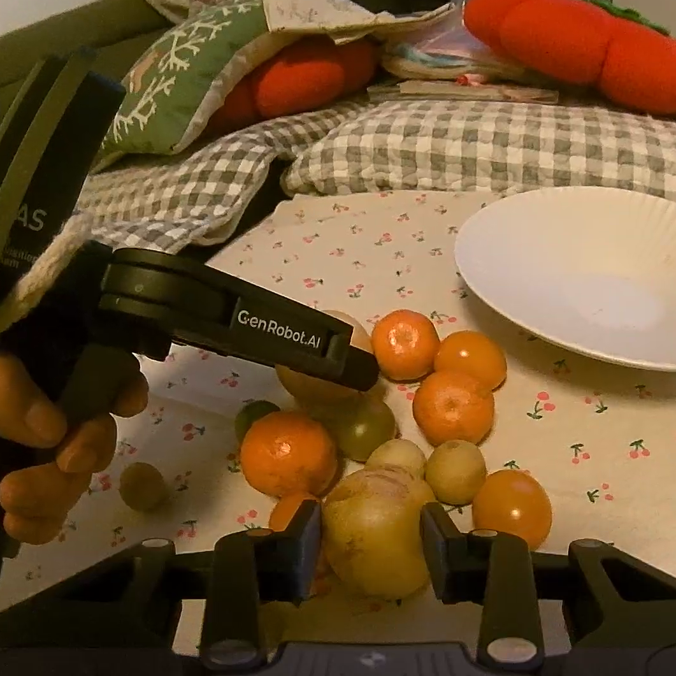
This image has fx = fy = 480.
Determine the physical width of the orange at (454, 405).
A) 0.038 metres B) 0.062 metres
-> A
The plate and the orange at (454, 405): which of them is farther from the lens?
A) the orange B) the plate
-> B
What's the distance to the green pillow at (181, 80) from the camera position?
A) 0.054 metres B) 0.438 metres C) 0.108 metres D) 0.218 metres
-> B
